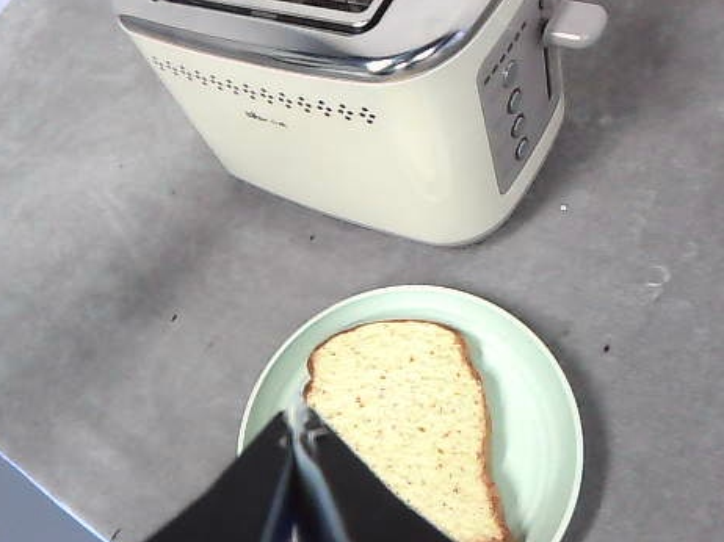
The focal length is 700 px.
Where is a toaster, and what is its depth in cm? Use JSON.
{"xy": [376, 86], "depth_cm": 34.5}
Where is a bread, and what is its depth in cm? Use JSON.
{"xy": [395, 384], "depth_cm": 42.8}
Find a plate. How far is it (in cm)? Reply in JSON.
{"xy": [538, 451], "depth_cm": 39.8}
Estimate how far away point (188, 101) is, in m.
0.477
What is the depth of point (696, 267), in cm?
41.8
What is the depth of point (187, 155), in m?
0.623
